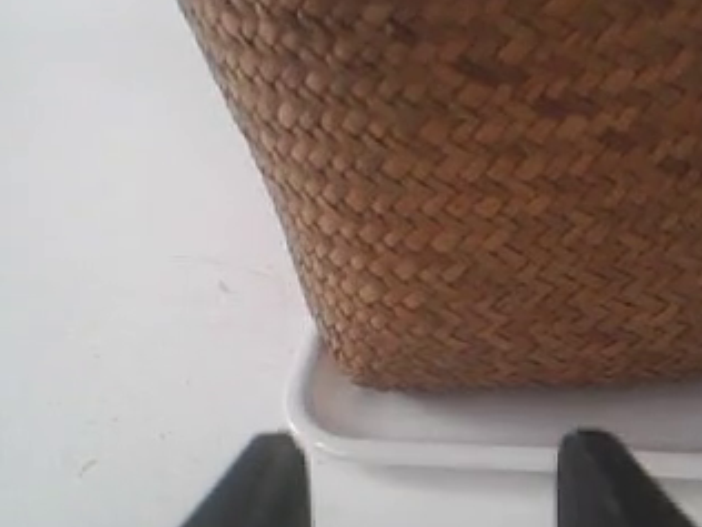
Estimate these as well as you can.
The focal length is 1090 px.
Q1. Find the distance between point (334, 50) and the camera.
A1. 10.2 in

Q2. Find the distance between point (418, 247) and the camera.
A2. 11.9 in

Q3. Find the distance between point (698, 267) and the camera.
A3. 11.9 in

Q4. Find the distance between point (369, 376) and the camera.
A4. 14.1 in

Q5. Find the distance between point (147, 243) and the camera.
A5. 18.2 in

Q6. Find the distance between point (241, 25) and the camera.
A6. 10.4 in

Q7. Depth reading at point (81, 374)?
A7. 15.8 in

